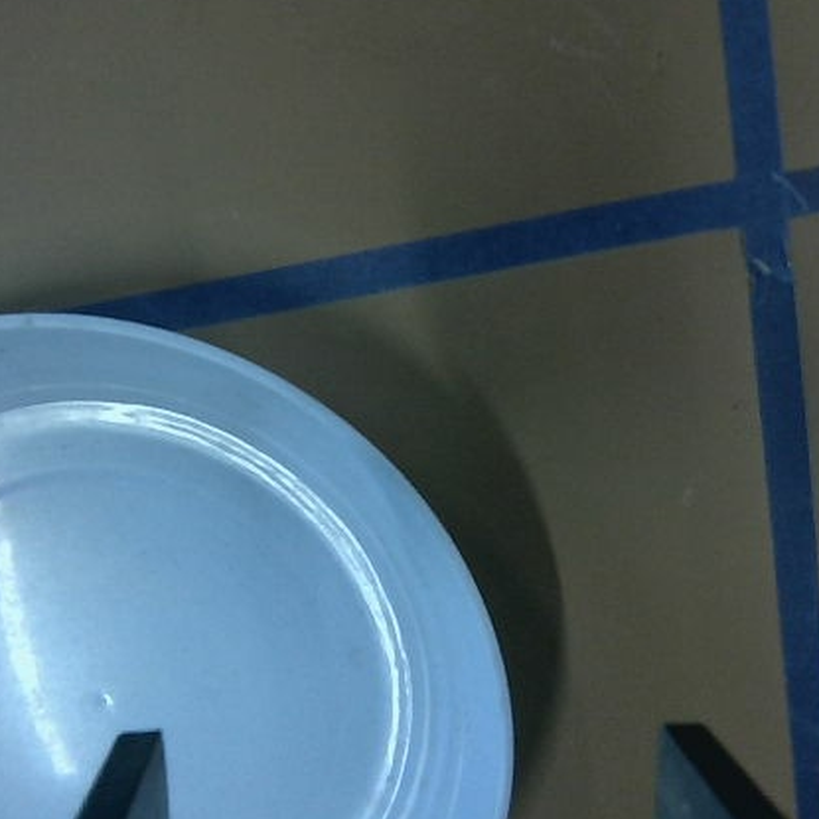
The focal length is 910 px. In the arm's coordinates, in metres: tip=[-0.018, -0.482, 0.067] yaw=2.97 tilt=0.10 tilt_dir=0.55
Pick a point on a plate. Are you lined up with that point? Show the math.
Plate: pixel (16, 541)
Spot straight below the gripper: (409, 639)
Error right in the image ≈ -0.095 m
Error up in the image ≈ 0.023 m
Image right, in the arm's axes = (cos(yaw), sin(yaw)) = (cos(2.97), sin(2.97)) = (-0.985, 0.171)
Image up, in the arm's axes = (-sin(yaw), cos(yaw)) = (-0.171, -0.985)
Move = error right * image right + error up * image up = -0.095 * (-0.985, 0.171) + 0.023 * (-0.171, -0.985) = (0.090, -0.039) m
Goal = tip + move = (-0.018, -0.482) + (0.090, -0.039) = (0.072, -0.521) m
Length of the move = sqrt(0.090^2 + (-0.039)^2) = 0.098 m
Lined up (within 0.02 m)? 0.098 >= 0.02, so no
